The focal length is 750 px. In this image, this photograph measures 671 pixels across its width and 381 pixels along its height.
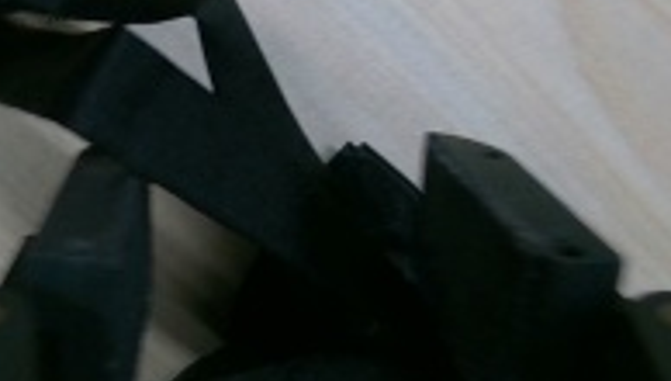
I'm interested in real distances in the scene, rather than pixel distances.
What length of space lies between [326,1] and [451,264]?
6.3 centimetres

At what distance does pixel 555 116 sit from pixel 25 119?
9.9 cm

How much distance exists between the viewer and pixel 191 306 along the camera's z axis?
0.396 feet

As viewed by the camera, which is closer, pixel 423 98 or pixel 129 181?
pixel 129 181

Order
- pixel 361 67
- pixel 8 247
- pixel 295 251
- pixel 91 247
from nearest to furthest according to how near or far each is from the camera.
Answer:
1. pixel 91 247
2. pixel 295 251
3. pixel 8 247
4. pixel 361 67

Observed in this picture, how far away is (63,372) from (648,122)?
12.9cm

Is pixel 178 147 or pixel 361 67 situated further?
pixel 361 67

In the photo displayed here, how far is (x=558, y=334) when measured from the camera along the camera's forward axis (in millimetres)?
77

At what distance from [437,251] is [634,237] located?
0.078 metres

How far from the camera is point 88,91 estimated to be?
77 millimetres

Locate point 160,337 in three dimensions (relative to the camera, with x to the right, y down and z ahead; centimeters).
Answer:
(-2.9, 2.4, 12.2)

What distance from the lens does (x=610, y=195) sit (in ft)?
0.515

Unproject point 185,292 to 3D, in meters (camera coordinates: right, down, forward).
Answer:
(-0.024, 0.016, 0.120)

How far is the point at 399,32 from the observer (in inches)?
5.56

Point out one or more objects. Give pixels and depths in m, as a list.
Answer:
- black woven nylon strap (181, 122): 0.085 m

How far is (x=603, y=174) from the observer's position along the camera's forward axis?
0.156m

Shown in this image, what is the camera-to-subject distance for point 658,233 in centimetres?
16.1

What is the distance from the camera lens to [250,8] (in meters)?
0.131
